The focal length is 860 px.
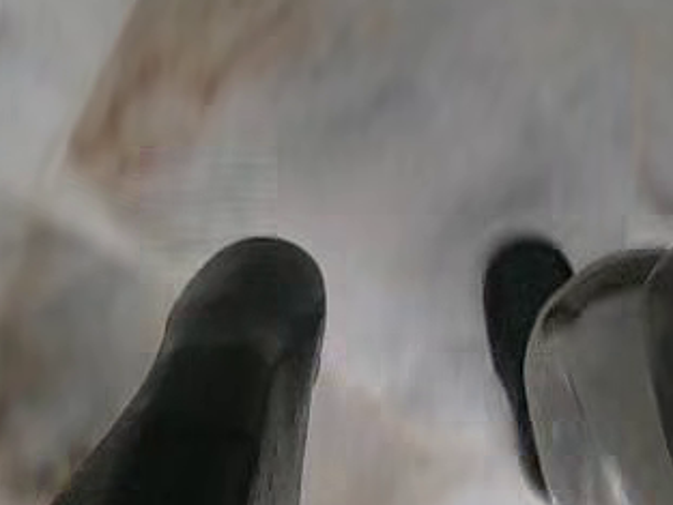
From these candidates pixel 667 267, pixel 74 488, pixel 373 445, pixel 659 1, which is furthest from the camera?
pixel 373 445

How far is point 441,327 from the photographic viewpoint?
1.999 ft

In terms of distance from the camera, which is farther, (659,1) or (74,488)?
(659,1)

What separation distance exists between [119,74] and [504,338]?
1.049 feet

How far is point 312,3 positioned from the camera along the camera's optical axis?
0.58 metres

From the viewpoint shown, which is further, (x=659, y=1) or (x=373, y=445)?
(x=373, y=445)

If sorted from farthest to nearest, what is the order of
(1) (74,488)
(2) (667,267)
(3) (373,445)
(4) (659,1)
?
(3) (373,445) > (4) (659,1) > (2) (667,267) > (1) (74,488)

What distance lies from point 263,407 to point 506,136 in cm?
53.5

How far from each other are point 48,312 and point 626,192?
1.367ft

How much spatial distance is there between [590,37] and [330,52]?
175mm

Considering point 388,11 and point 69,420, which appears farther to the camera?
point 69,420

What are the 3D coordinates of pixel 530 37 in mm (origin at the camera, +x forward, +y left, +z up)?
(570, -130, 144)

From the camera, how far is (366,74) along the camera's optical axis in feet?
1.92

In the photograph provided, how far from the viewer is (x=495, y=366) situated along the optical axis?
61.1 cm

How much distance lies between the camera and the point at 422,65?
1.906ft

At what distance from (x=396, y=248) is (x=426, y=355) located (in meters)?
0.08

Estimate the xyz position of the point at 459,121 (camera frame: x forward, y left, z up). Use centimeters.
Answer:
(58.5, -8.4, 8.9)

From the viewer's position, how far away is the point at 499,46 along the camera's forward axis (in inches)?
22.58

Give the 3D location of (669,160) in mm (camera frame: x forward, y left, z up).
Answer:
(575, -229, 63)

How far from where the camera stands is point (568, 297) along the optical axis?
0.942 feet

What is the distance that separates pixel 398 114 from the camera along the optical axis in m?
0.59

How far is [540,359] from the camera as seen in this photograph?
1.071 feet

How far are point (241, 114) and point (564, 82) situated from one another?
0.723ft
